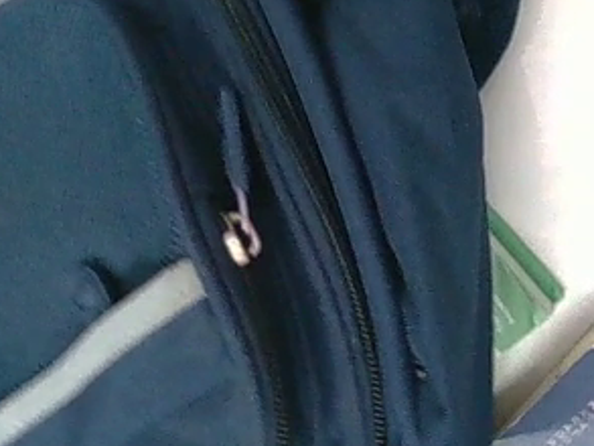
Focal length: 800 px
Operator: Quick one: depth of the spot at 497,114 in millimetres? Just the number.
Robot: 226
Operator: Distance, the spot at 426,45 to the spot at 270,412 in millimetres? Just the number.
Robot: 91
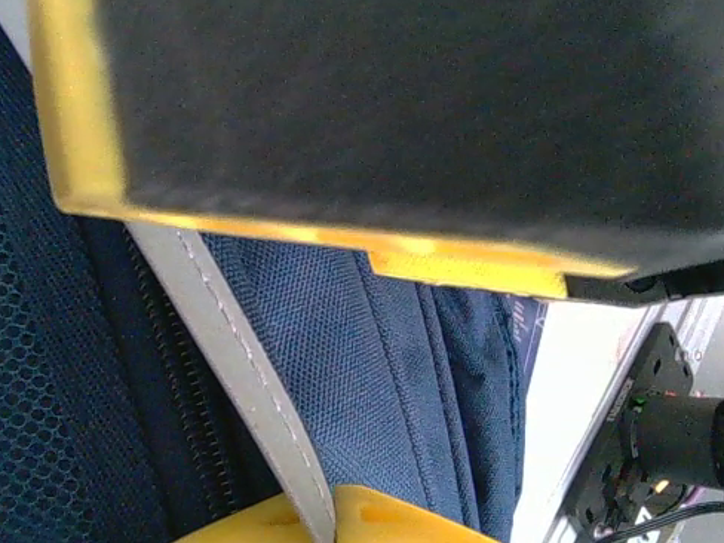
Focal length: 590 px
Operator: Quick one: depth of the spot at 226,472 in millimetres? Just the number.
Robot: 96
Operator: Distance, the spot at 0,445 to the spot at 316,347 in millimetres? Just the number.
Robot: 58
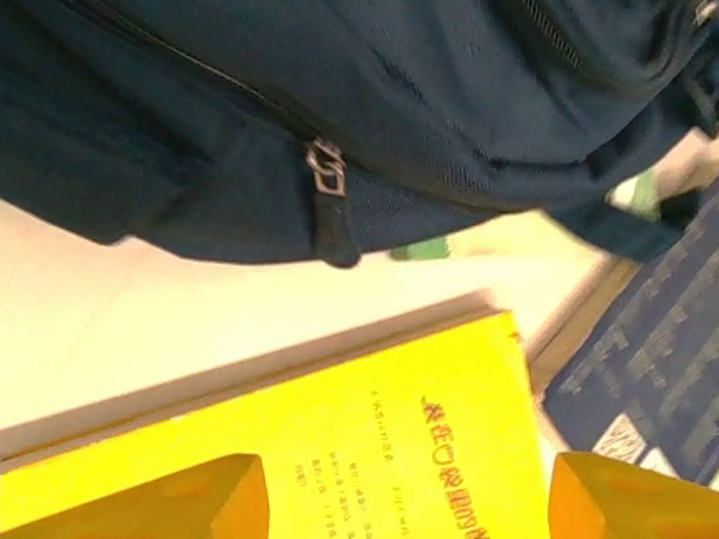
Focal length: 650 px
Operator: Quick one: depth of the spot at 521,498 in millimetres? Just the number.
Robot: 295
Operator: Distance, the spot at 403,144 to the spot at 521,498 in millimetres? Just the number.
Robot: 207
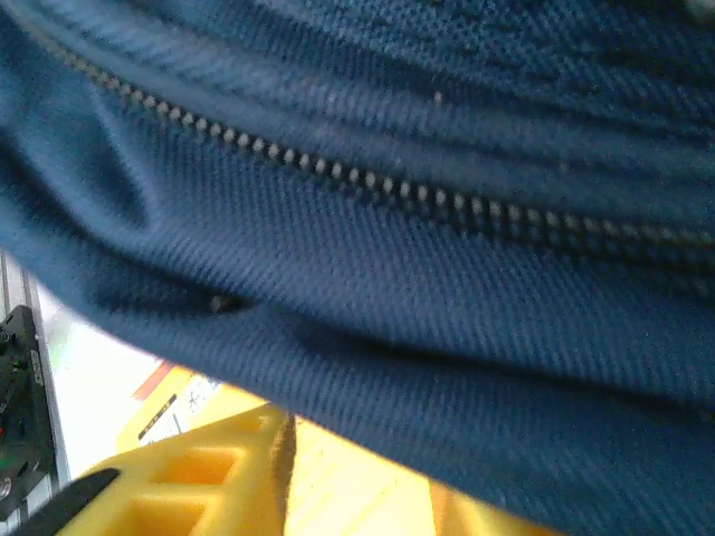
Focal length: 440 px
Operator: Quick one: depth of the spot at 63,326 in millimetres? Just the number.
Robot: 372
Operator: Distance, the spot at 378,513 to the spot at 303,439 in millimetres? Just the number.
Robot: 45
